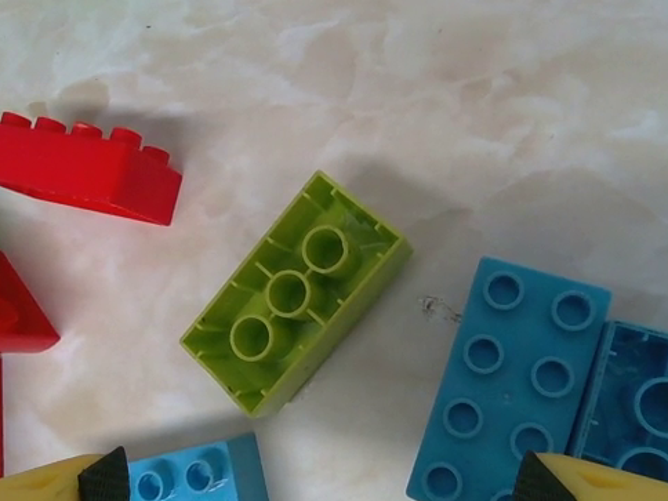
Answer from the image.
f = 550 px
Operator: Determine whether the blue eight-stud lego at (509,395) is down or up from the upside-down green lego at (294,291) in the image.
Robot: down
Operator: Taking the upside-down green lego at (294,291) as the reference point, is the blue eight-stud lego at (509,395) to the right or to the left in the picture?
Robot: right
